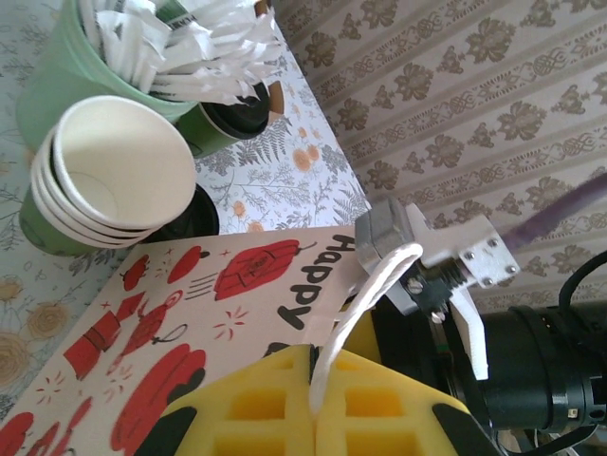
Seen from the camera, the surface at (577, 119) lies further off than the surface at (52, 223) by about 335 mm.
The z-distance from the camera to the surface at (580, 398) is 164 mm.
Between the surface at (391, 207) and the surface at (559, 229), the one closer to the camera is the surface at (391, 207).
The distance separating the surface at (577, 119) and the surface at (559, 229) is roughly 198 mm.
The surface at (579, 245) lies at a distance from the surface at (391, 207) of about 679 mm.
The depth of the surface at (579, 245) is 664 mm.
